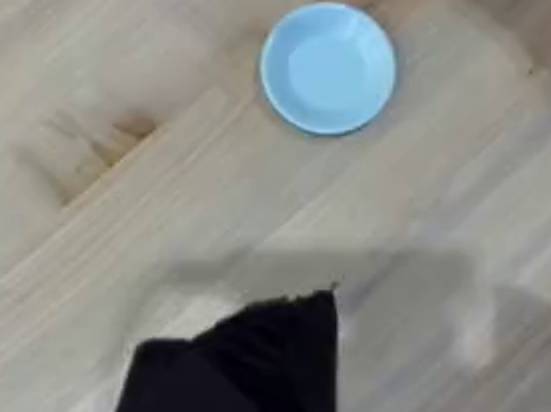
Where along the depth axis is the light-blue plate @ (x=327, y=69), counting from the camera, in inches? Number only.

17.4

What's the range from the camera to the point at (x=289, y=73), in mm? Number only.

440

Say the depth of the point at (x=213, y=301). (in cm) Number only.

42.7

